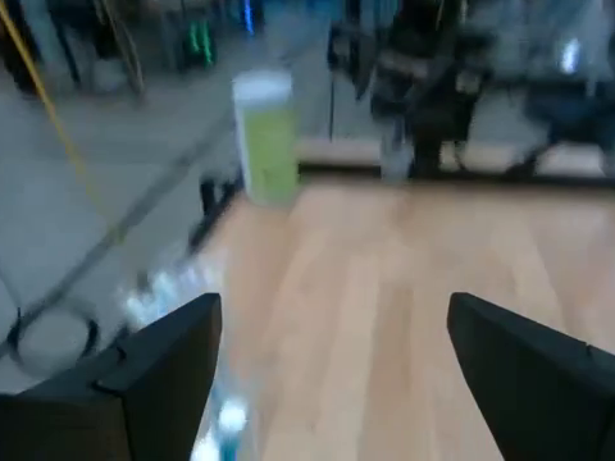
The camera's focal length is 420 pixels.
1. Give the depth of the spot at <283, 281> relative to the camera. (in inches) Return JSON.
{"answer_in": 24.0}
2. Of the two, the spot at <490, 261> and the spot at <598, 360>, which is closest to the camera? Return JSON.
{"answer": "spot at <598, 360>"}
3. So how far away from us is the spot at <221, 436> in this picture? (in inches) Return JSON.
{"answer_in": 16.2}
4. What's the z-distance of the spot at <156, 48> from the camera? (in inches) Return JSON.
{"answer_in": 181.7}
5. distance from camera to the spot at <195, 187>? (in inches) Return JSON.
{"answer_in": 102.7}
6. What is the distance between the camera and the spot at <89, 215>? (in inches) Return JSON.
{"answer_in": 94.1}
